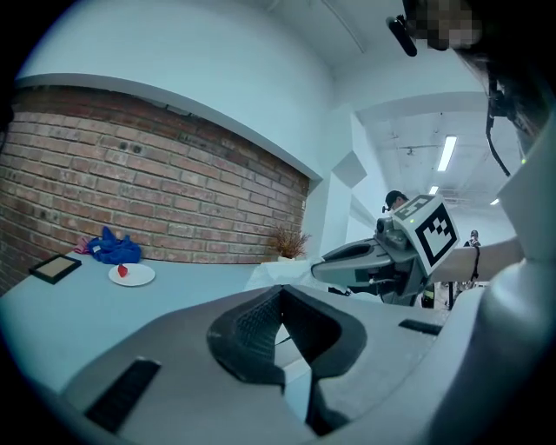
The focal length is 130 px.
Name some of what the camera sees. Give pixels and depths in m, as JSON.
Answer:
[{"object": "tissue", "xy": [270, 274], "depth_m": 0.156}]

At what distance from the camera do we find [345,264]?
0.149 m

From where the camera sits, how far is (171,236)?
0.475 meters

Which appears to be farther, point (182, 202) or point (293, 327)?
point (182, 202)

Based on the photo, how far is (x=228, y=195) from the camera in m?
0.634

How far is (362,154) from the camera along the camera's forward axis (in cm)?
92.0

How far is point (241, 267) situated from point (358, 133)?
4.359 ft

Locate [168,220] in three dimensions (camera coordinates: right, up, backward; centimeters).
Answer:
(-47.3, 0.6, -46.3)

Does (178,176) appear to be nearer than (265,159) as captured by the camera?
Yes

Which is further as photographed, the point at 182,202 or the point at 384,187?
the point at 384,187

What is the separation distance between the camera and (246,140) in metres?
0.660

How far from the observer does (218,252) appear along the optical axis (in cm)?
62.2

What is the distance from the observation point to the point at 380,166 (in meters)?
2.477

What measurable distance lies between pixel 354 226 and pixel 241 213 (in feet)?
5.798

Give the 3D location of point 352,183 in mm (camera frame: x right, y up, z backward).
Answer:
(664, 345, -1077)

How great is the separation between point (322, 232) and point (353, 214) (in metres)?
1.168

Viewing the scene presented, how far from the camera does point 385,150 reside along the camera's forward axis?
218.5 cm

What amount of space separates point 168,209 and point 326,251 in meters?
0.980
